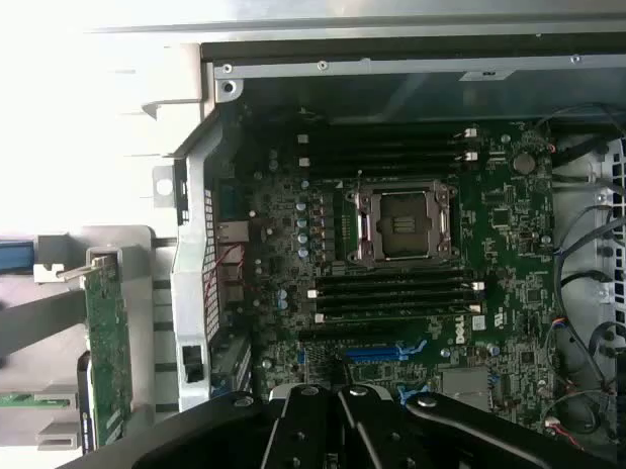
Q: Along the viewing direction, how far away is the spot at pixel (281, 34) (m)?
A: 0.372 meters, roughly.
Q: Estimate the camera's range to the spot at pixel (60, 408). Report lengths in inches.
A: Maybe 13.5 inches.
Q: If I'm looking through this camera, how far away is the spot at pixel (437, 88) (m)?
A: Looks like 0.274 meters.
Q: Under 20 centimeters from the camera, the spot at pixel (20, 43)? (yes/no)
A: no
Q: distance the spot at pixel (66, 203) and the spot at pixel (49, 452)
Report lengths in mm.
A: I get 238 millimeters.
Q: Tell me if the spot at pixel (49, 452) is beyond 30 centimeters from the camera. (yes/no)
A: yes
